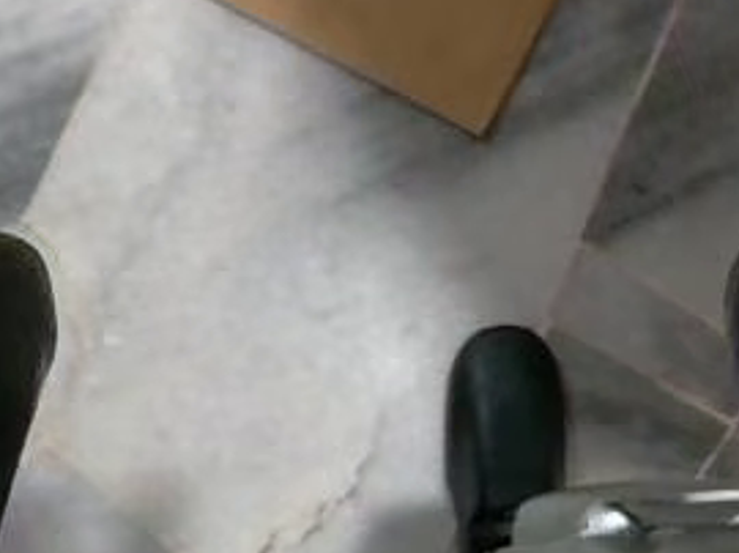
Question: Find how much deeper pixel <515, 28> is than pixel <595, 543> in this image. Measure in cm.
Answer: ~33 centimeters.

Question: what depth is pixel <291, 373> at
Measure in cm.
Answer: ~67 centimeters.

Question: So how far away from us is pixel <543, 412> in this picture in cm?
Answer: ~64 centimeters.

